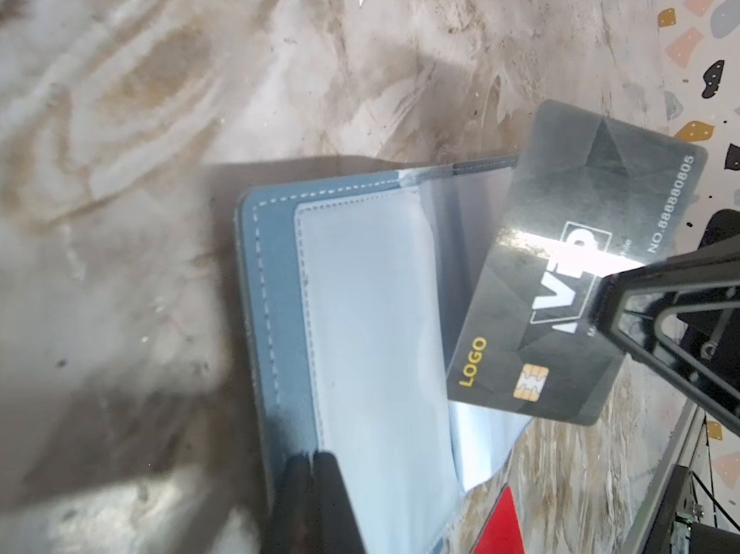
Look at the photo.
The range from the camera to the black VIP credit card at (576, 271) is 0.137 m.
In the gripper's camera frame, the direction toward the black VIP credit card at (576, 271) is up.
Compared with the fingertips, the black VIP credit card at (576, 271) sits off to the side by 0.077 m to the right.
